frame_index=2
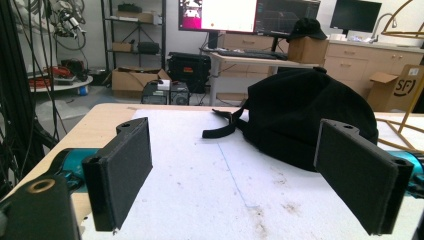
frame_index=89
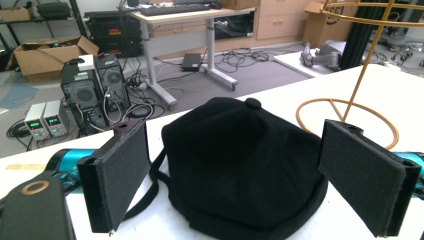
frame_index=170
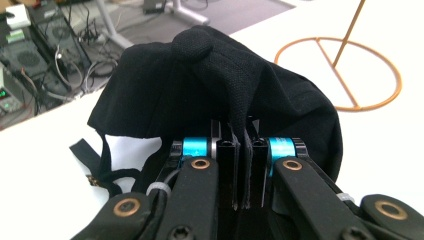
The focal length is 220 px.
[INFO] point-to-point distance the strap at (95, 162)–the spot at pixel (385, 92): 13.3 inches.
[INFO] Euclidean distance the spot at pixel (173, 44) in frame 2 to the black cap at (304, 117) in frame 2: 115.0 inches.
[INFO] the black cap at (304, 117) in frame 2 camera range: 10.4 inches.
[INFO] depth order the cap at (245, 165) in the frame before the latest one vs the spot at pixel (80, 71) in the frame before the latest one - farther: The spot at pixel (80, 71) in the frame before the latest one.
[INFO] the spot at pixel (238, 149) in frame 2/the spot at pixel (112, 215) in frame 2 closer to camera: The spot at pixel (112, 215) in frame 2.
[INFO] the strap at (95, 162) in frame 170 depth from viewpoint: 8.5 inches.
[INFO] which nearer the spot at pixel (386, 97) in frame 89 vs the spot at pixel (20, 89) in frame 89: The spot at pixel (386, 97) in frame 89.
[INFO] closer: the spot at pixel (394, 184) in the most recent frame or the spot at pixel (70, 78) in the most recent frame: The spot at pixel (394, 184) in the most recent frame.
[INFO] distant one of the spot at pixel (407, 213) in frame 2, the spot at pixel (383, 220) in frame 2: The spot at pixel (407, 213) in frame 2.
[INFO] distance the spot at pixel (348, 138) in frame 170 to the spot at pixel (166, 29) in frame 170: 67.1 inches.
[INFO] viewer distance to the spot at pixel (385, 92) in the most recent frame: 10.2 inches.
